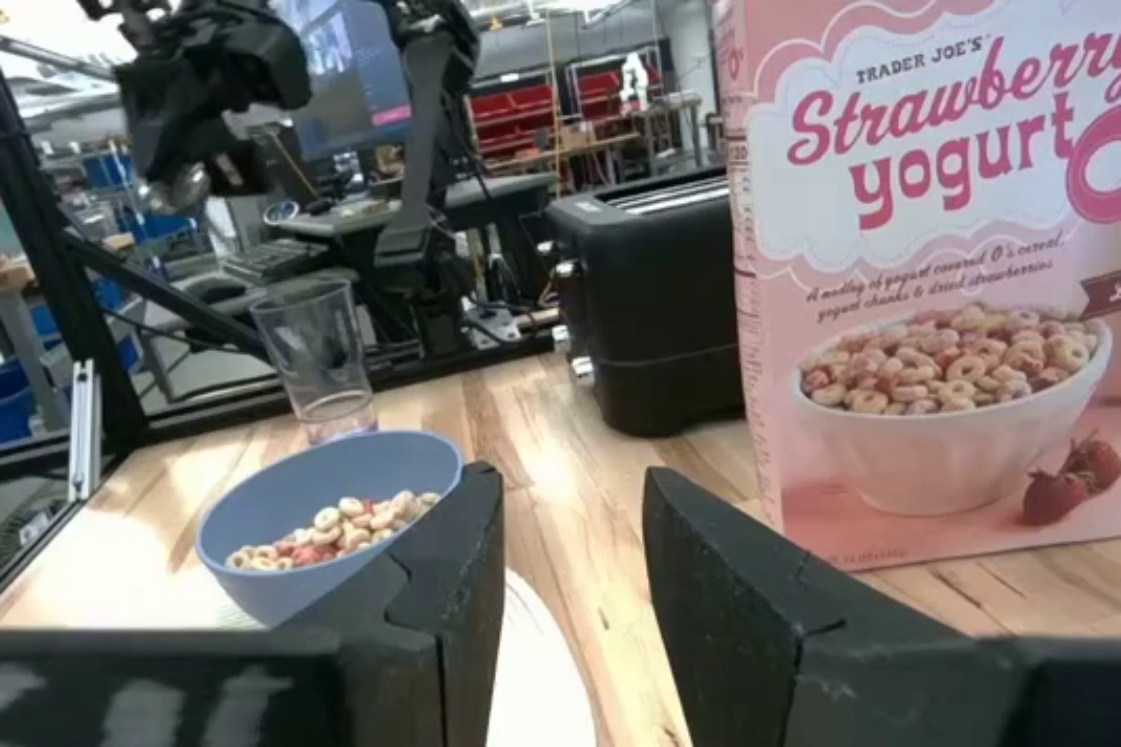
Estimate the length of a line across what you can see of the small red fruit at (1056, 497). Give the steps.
Actual size ≈ 2.8 cm
Opposite edges: (1025, 497), (1088, 497)
Apparent size = 1088 - 1025 = 63 px
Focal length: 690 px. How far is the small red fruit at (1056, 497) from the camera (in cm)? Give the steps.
Distance from the camera = focal length × actual size / apparent size = 690 × 2.8 / 63 = 30.7 cm
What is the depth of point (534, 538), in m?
0.43
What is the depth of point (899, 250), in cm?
27.4
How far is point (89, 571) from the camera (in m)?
0.52
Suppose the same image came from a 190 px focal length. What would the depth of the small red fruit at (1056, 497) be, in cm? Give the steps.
Distance from the camera = focal length × actual size / apparent size = 190 × 2.8 / 63 = 8.4 cm
